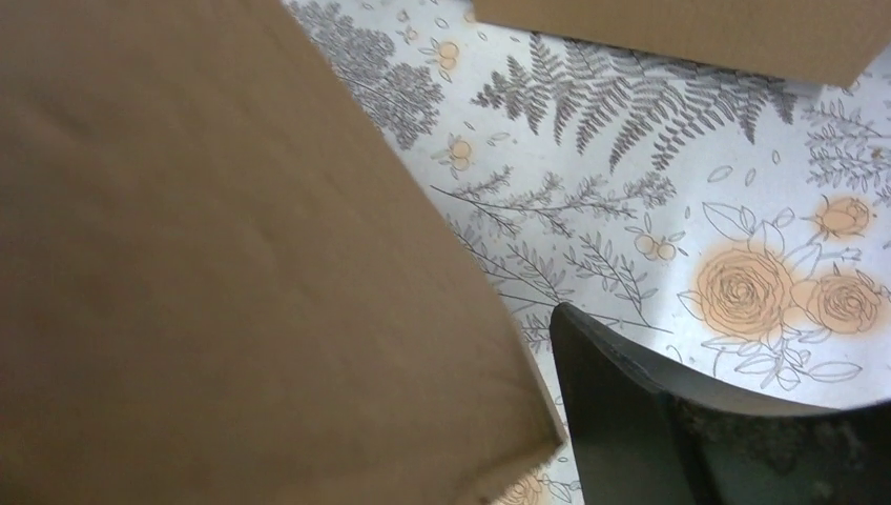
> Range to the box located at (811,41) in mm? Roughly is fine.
Around 176 mm
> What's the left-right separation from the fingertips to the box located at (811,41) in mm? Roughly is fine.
142 mm right
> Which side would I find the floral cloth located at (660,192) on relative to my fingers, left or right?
Right
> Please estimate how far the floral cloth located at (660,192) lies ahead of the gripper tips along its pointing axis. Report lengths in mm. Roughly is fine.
Around 86 mm
